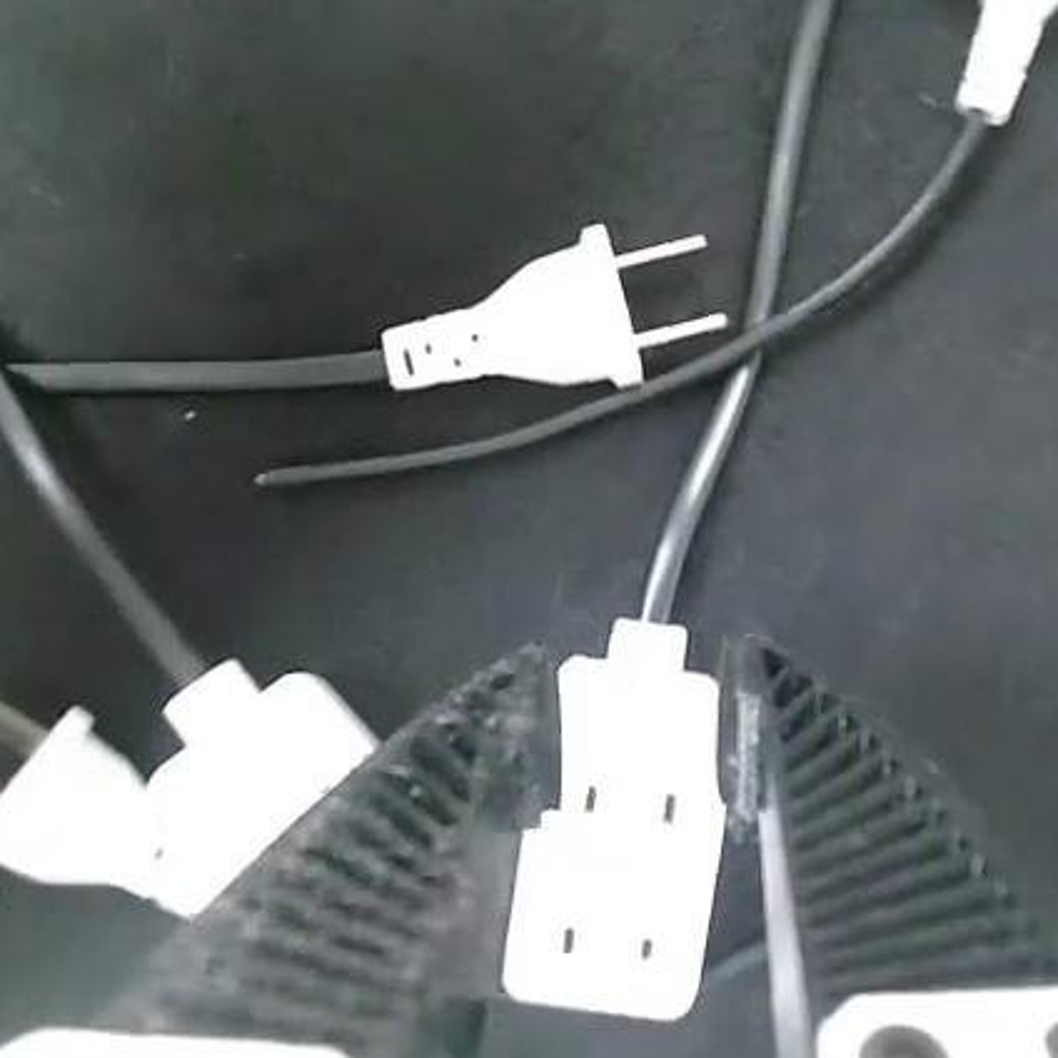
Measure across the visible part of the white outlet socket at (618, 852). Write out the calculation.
Actual size ≈ 6.0 cm
Opposite edges: (596, 1011), (653, 613)
Apparent size = sqrt((653 - 596)^2 + (1011 - 613)^2) = 402 px
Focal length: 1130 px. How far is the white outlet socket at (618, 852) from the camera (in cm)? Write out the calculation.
Distance from the camera = focal length * actual size / apparent size = 1130 * 6.0 / 402 = 16.9 cm
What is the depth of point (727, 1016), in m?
0.191
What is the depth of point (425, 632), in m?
0.184
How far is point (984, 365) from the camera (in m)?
0.192
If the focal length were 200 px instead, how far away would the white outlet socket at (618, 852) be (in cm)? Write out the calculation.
Distance from the camera = focal length * actual size / apparent size = 200 * 6.0 / 402 = 3.0 cm
